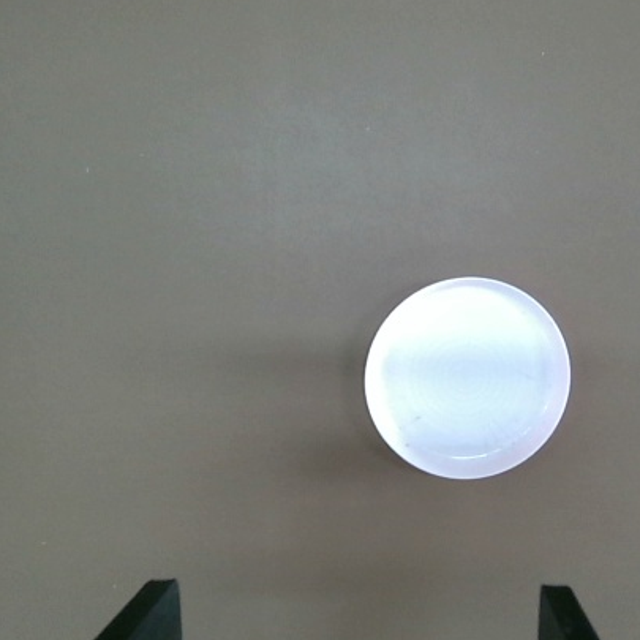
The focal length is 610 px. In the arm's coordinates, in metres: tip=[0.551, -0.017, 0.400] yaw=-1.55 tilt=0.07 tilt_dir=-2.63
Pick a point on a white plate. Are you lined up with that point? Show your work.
White plate: pixel (470, 359)
Spot straight below the gripper: (375, 368)
Error right in the picture ≈ 0.086 m
Error up in the picture ≈ 0.005 m
Picture right, in the arm's axes = (cos(yaw), sin(yaw)) = (cos(-1.55), sin(-1.55)) = (0.021, -1.000)
Picture up, in the arm's axes = (-sin(yaw), cos(yaw)) = (1.000, 0.021)
Move = error right * picture right + error up * picture up = 0.086 * (0.021, -1.000) + 0.005 * (1.000, 0.021) = (0.007, -0.086) m
Goal = tip + move = (0.551, -0.017) + (0.007, -0.086) = (0.558, -0.103) m
Distance to move = sqrt(0.007^2 + (-0.086)^2) = 0.086 m
Lined up (within 0.02 m)? 0.086 >= 0.02, so no
